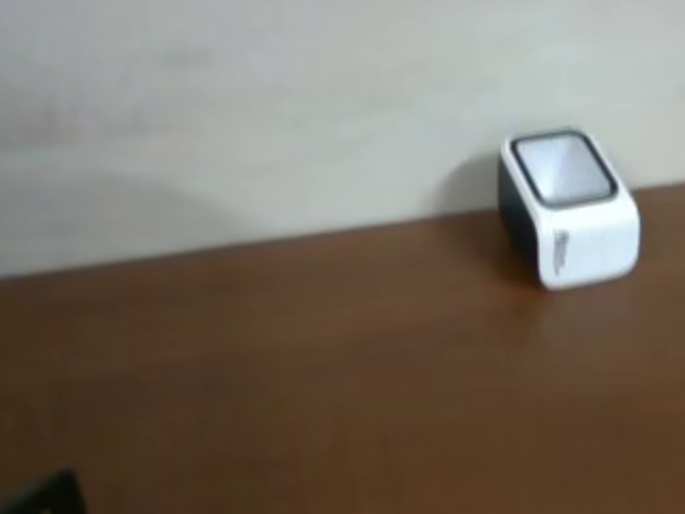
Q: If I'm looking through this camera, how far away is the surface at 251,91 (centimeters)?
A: 58.3cm
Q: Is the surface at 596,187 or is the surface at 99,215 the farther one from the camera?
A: The surface at 99,215
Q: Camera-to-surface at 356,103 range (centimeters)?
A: 59.7cm
